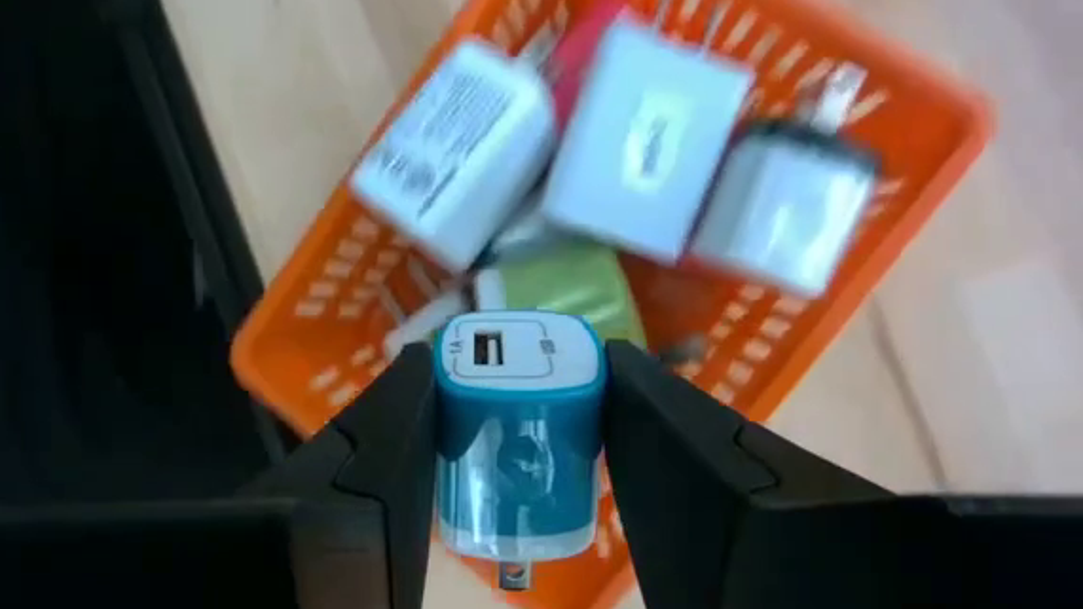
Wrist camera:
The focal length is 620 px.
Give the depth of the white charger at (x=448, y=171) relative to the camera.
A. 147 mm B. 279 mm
A
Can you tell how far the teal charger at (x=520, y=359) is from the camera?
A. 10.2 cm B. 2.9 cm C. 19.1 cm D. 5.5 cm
A
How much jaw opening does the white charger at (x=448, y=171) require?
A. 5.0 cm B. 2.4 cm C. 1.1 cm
A
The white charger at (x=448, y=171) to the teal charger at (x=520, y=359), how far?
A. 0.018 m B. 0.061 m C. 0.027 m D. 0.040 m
B
